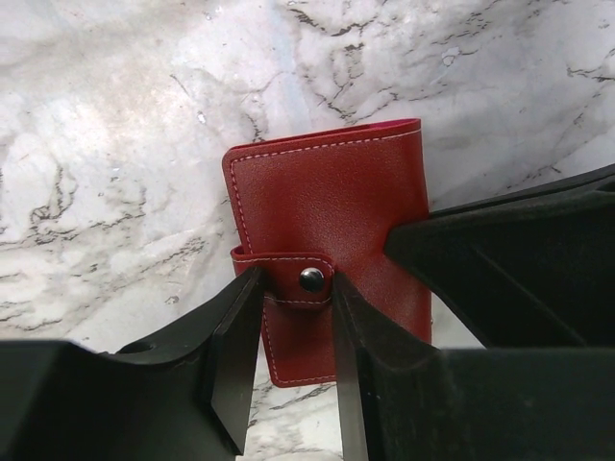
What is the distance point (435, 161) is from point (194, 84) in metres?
0.101

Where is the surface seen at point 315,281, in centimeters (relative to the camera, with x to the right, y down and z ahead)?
(0.2, 1.8, 14.6)

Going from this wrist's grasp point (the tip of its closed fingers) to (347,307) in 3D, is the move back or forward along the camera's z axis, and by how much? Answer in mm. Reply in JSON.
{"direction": "back", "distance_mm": 40}

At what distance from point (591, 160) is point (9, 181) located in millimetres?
242

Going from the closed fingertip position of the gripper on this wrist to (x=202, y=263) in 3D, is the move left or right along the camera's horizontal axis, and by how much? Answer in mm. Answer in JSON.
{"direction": "left", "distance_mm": 41}

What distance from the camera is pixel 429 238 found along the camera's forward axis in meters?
0.130

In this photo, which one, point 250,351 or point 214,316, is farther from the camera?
point 214,316

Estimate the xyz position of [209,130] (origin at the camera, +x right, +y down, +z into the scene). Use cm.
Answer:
(-3.9, -4.1, 14.6)

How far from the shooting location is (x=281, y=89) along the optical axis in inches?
5.64

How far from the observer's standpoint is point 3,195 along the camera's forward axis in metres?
0.148

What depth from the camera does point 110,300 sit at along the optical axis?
16.6 centimetres

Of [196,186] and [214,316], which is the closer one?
[214,316]

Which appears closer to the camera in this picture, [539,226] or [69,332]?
[539,226]

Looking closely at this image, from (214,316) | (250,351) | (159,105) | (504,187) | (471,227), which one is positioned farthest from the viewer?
(504,187)

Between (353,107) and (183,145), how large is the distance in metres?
0.068

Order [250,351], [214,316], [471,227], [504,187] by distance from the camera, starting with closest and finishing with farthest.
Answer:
[250,351], [214,316], [471,227], [504,187]

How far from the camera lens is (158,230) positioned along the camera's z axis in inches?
6.20

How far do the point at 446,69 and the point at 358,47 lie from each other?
0.117 feet

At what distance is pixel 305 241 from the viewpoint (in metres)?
0.144

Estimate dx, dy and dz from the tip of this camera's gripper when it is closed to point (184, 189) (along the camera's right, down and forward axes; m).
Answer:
(-0.045, -0.037, 0.004)

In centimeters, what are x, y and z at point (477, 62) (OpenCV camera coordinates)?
(6.5, -6.7, 14.5)

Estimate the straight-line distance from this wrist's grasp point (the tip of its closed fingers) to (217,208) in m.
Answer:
0.044

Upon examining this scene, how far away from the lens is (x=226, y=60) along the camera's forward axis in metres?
0.139

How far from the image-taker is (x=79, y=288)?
0.536 ft

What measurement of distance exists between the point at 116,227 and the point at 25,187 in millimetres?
37

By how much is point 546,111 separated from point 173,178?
0.155 m

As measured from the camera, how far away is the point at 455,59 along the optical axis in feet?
0.474
